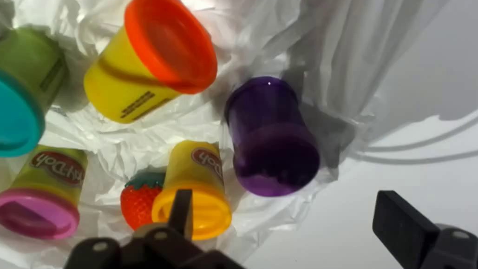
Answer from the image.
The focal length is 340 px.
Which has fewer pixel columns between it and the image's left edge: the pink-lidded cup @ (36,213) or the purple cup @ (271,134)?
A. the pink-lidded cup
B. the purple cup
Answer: A.
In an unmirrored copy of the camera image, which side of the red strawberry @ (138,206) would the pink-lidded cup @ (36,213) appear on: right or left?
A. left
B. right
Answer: A.
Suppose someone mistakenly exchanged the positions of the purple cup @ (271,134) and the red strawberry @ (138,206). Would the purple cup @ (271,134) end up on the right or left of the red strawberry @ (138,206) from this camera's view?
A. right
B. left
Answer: B.
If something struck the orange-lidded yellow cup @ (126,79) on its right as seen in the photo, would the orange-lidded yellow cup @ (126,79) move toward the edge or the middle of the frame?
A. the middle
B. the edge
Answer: B.
